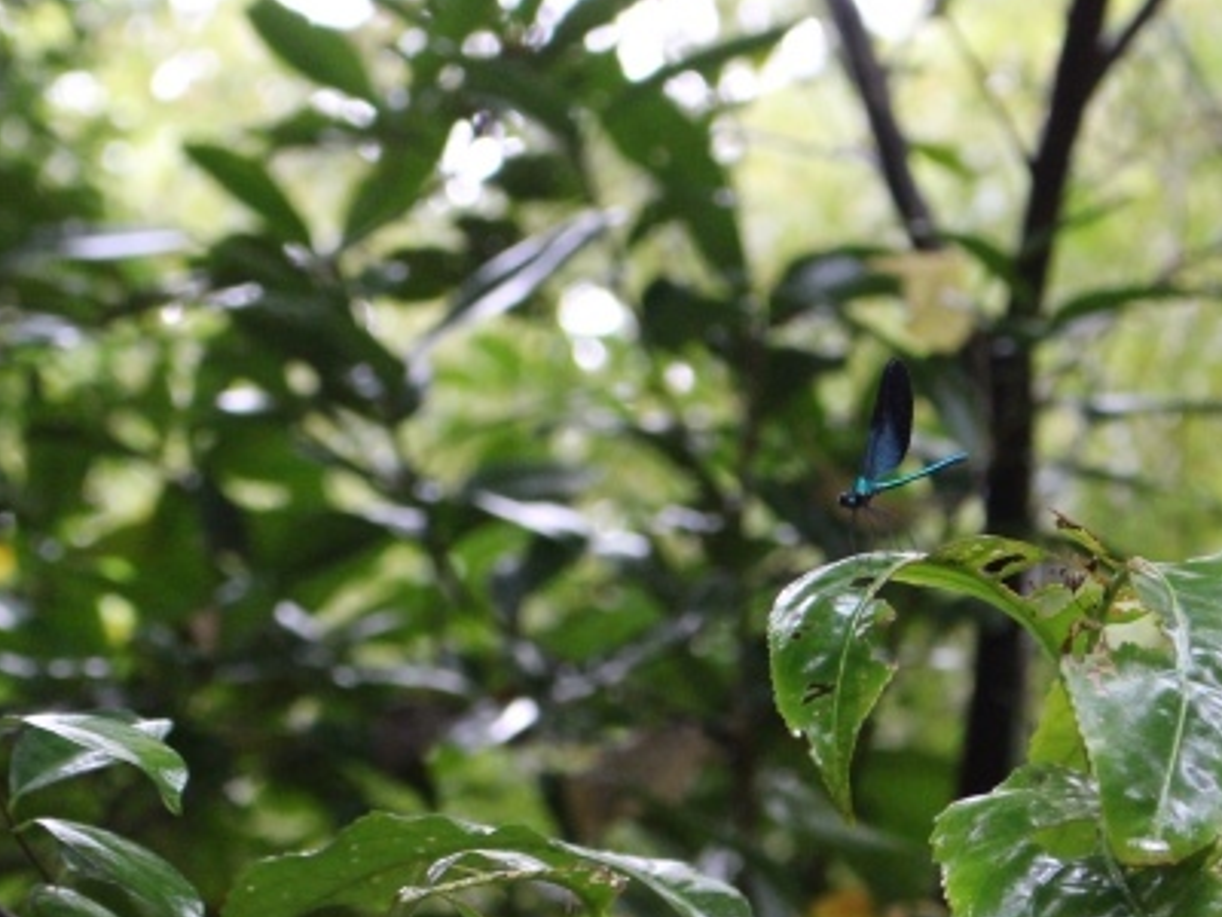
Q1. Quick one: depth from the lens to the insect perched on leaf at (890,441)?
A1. 1001 millimeters

